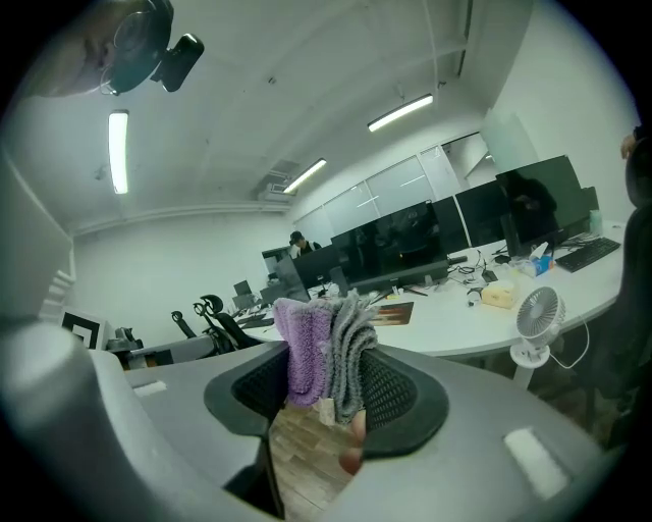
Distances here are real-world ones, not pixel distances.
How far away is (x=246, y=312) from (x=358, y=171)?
3.609 m

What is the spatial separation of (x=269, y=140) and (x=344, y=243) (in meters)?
3.007

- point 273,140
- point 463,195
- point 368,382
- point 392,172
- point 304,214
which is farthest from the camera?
point 304,214

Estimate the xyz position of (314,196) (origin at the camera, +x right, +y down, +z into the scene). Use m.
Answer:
(-0.324, -1.836, 4.028)

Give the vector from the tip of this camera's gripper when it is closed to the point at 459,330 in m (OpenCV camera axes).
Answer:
(0.448, 0.170, 0.282)

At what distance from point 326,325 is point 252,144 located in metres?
3.507

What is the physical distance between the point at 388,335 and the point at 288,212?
4740mm

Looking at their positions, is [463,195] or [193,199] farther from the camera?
[193,199]

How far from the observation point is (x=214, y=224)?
302.1 cm

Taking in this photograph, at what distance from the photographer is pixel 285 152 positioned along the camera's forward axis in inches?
115.60

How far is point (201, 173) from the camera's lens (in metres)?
2.263

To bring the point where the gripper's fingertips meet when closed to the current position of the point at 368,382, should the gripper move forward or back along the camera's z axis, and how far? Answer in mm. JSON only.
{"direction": "back", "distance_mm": 26}

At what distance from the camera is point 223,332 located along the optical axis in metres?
1.793

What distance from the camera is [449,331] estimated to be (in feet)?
1.347

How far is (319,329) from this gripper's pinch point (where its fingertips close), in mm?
19

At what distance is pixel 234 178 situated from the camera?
2.997 m

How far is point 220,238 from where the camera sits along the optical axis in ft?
10.145

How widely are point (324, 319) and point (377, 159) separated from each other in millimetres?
3821

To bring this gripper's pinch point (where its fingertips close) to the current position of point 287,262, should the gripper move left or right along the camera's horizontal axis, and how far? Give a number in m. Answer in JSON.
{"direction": "left", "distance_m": 0.275}

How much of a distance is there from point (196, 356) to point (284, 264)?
1072mm

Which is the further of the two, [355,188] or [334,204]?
[334,204]

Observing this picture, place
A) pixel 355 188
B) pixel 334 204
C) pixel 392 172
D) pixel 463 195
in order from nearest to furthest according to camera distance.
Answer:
pixel 463 195 → pixel 392 172 → pixel 355 188 → pixel 334 204

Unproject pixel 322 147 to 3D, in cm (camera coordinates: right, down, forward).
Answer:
(-9.3, -298.0, 342.2)

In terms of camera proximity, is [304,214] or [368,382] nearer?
[368,382]

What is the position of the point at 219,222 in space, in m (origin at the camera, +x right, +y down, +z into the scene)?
(-2.488, -0.942, 3.125)

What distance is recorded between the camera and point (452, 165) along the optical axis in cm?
220.7

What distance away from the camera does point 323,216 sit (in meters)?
4.037
